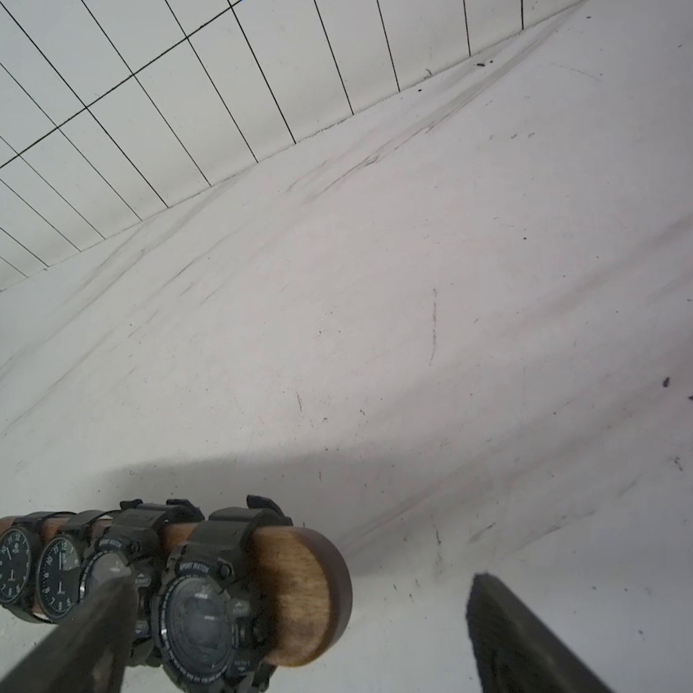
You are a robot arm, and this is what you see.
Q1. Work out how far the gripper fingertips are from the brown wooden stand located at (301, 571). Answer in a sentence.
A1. The brown wooden stand is located 3.3 inches from the end effector's fingertips.

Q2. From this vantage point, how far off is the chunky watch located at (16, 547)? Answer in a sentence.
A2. The camera depth at the chunky watch located at (16, 547) is 9.9 inches.

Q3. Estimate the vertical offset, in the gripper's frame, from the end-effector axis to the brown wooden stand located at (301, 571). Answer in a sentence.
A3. The up/down offset of the brown wooden stand located at (301, 571) from the tool axis, in the end effector's frame, is 2.4 inches down.

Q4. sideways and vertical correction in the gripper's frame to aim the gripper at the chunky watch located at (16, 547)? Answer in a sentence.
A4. To center the chunky watch located at (16, 547) on the tool axis, the gripper moves 6.9 inches to the left and 4.7 inches down.

